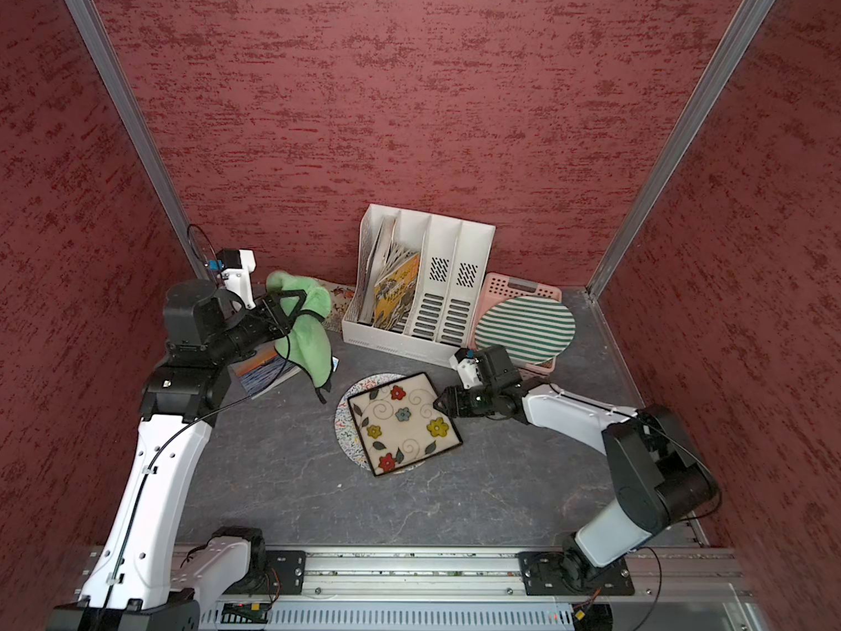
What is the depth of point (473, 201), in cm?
103.5
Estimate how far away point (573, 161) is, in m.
0.957
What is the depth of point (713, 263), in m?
0.830
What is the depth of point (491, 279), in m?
1.164
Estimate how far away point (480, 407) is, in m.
0.804
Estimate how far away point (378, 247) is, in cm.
98.0
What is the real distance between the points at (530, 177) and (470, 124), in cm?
21.2
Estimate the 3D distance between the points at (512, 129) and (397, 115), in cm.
26.0
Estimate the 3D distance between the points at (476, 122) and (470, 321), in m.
0.493
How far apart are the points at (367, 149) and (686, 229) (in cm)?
74.1
